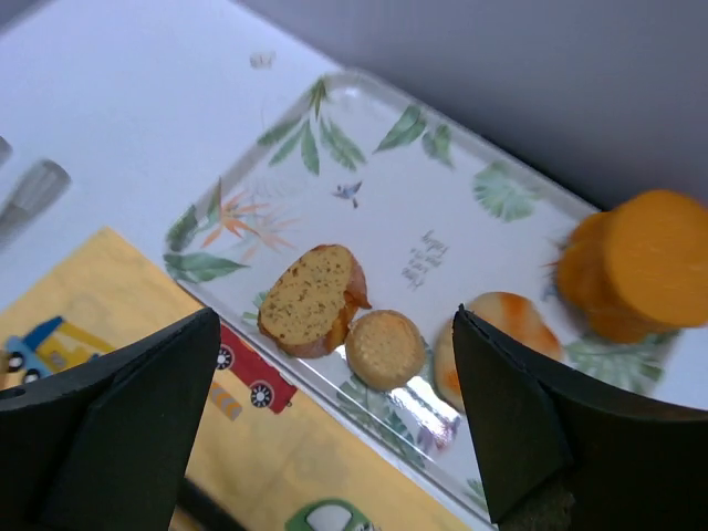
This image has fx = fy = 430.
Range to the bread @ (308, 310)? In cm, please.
37.9 centimetres
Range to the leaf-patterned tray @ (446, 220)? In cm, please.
44.0 centimetres
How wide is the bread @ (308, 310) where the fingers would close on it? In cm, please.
7.3 centimetres
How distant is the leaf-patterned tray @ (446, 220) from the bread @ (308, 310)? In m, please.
0.170 metres
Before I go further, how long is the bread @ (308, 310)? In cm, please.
10.4 centimetres
